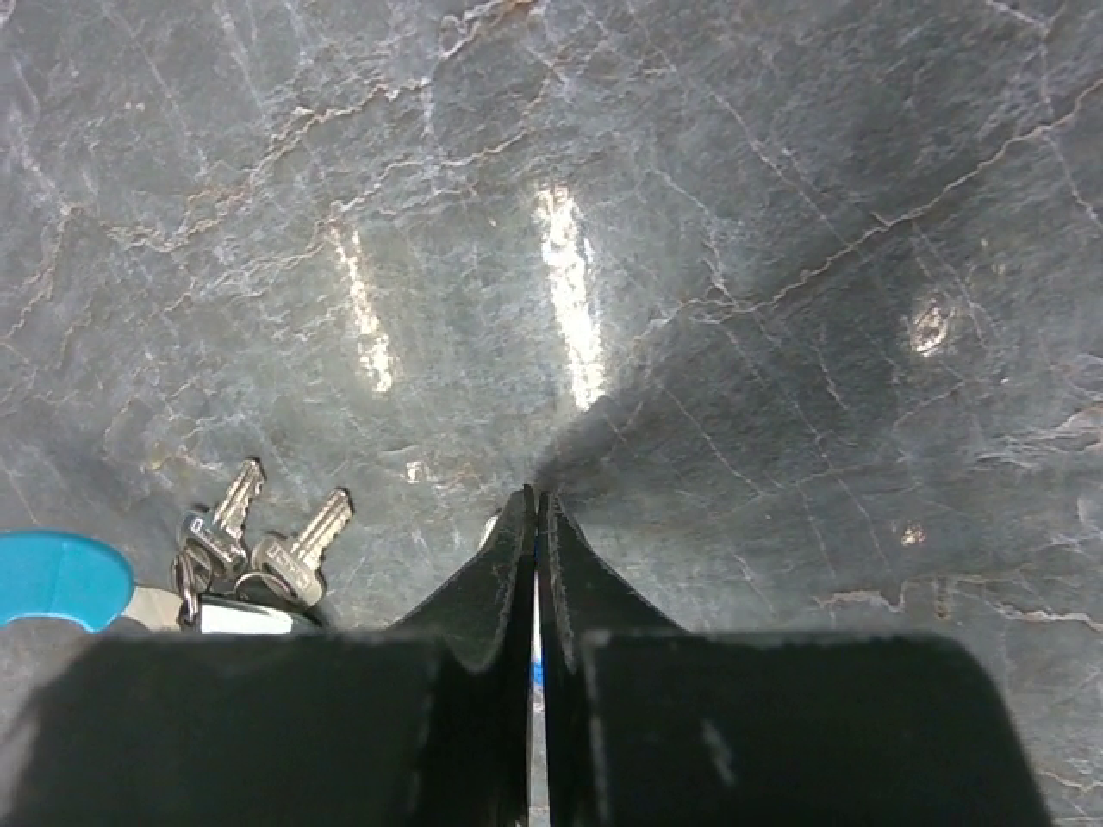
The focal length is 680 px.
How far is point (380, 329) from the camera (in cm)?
15.1
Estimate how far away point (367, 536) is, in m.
0.180
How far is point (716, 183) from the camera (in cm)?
11.2
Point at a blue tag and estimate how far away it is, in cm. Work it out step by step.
Position in the image: (74, 578)
Opposite edges: (63, 617), (68, 535)
Apparent size = sqrt((68 - 63)**2 + (617 - 535)**2) = 82 px
Physical size ~ 2.4 cm
Depth = focal length * physical size / apparent size = 680 * 2.4 / 82 = 19.9 cm
